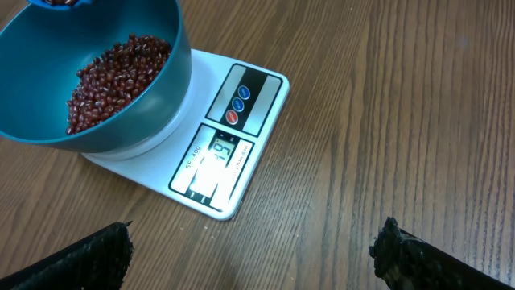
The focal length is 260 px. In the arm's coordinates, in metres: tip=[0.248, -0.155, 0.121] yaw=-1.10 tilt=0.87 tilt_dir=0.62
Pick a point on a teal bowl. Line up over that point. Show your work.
Teal bowl: pixel (52, 40)
Spot straight below the gripper: (285, 249)
Error right in the picture: about -0.209 m
Error up in the picture: about 0.183 m
Picture right, in the arm's axes = (cos(yaw), sin(yaw)) = (cos(-1.10), sin(-1.10)) = (0.454, -0.891)
Picture up, in the arm's axes = (-sin(yaw), cos(yaw)) = (0.891, 0.454)
Move = error right * picture right + error up * picture up = -0.209 * (0.454, -0.891) + 0.183 * (0.891, 0.454) = (0.068, 0.269) m
Goal = tip + move = (0.248, -0.155) + (0.068, 0.269) = (0.316, 0.114) m
Length of the move = sqrt(0.068^2 + 0.269^2) = 0.277 m
Lined up before the move (within 0.02 m)? 0.277 >= 0.02, so no
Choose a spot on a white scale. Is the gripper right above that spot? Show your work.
White scale: pixel (194, 162)
Spot straight below the gripper: (285, 249)
Error right in the picture: about -0.079 m
Error up in the picture: about 0.073 m
Picture right, in the arm's axes = (cos(yaw), sin(yaw)) = (cos(-1.10), sin(-1.10)) = (0.454, -0.891)
Picture up, in the arm's axes = (-sin(yaw), cos(yaw)) = (0.891, 0.454)
Move = error right * picture right + error up * picture up = -0.079 * (0.454, -0.891) + 0.073 * (0.891, 0.454) = (0.029, 0.104) m
Goal = tip + move = (0.248, -0.155) + (0.029, 0.104) = (0.277, -0.051) m
Length of the move = sqrt(0.029^2 + 0.104^2) = 0.108 m
Lined up (within 0.02 m)? 0.108 >= 0.02, so no
